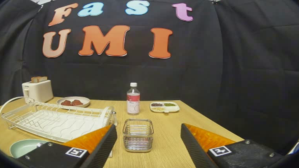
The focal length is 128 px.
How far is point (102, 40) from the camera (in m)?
0.80
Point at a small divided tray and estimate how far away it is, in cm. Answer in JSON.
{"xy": [164, 107], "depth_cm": 68.4}
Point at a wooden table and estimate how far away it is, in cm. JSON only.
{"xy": [164, 167], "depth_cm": 23.9}
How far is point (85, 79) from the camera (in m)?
0.82
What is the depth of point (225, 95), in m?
0.85
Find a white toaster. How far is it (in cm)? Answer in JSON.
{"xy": [38, 90], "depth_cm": 54.7}
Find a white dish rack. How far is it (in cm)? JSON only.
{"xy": [58, 120], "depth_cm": 41.9}
